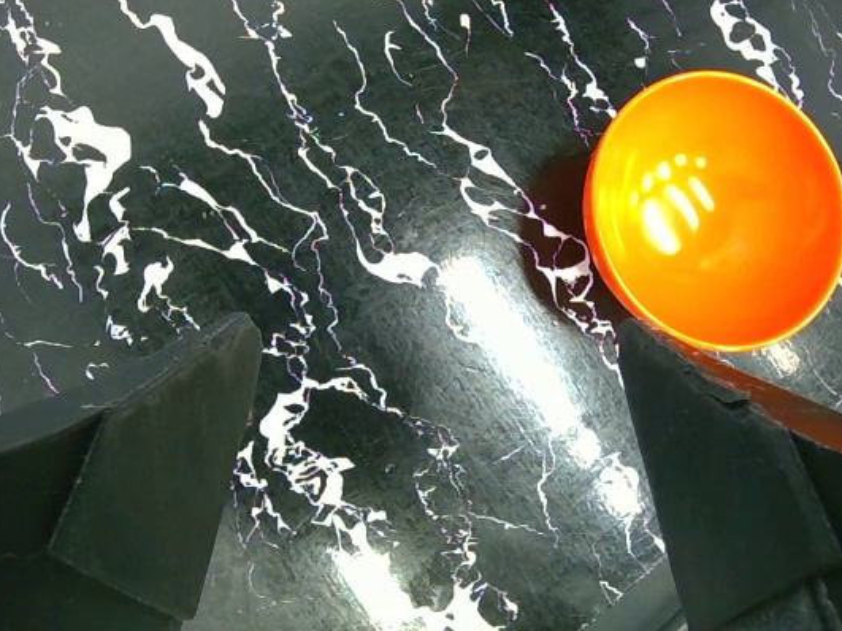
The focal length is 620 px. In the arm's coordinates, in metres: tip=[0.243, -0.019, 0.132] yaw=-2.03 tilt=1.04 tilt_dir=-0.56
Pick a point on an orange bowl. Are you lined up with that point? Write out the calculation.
Orange bowl: pixel (717, 203)
Going straight down, the gripper lands at: (398, 347)
Error right in the picture ≈ 0.141 m
Error up in the picture ≈ 0.065 m
Picture right, in the arm's axes = (cos(yaw), sin(yaw)) = (cos(-2.03), sin(-2.03)) = (-0.443, -0.896)
Picture up, in the arm's axes = (-sin(yaw), cos(yaw)) = (0.896, -0.443)
Move = error right × picture right + error up × picture up = 0.141 × (-0.443, -0.896) + 0.065 × (0.896, -0.443) = (-0.004, -0.155) m
New position = tip + move = (0.243, -0.019) + (-0.004, -0.155) = (0.239, -0.174) m
Length of the move = √((-0.004)² + (-0.155)²) = 0.155 m
Lined up (within 0.02 m)? 0.155 ≥ 0.02, so no
